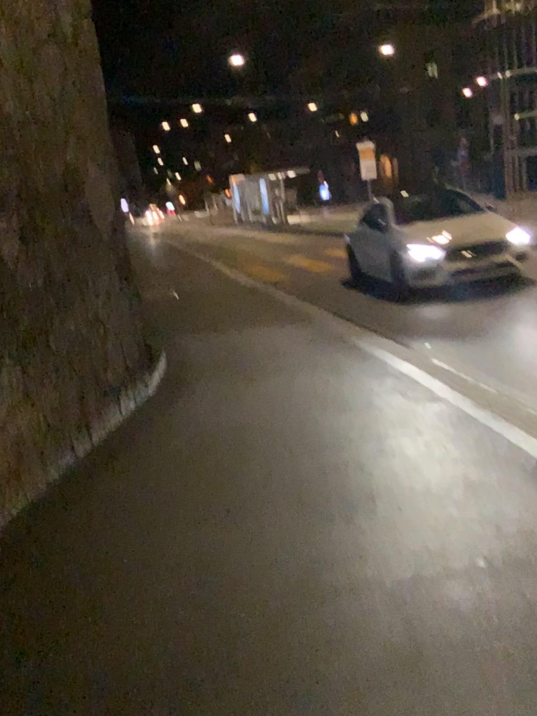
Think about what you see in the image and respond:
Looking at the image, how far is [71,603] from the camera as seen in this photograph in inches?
132

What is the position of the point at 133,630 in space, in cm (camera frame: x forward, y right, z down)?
(307, -50, 101)

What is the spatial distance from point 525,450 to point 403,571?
1598mm

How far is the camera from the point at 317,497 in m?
4.26

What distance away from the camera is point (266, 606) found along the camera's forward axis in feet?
10.4

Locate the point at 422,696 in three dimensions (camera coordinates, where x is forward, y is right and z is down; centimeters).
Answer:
(251, 47, 103)

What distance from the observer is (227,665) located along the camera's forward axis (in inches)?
109

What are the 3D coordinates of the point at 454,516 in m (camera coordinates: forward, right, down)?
(3.85, 0.87, 0.74)

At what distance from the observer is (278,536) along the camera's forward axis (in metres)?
3.81

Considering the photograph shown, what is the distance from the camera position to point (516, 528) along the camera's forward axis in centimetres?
366

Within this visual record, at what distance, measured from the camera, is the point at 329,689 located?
2.60m

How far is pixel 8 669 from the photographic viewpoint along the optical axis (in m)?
2.88

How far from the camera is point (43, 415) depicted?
192 inches
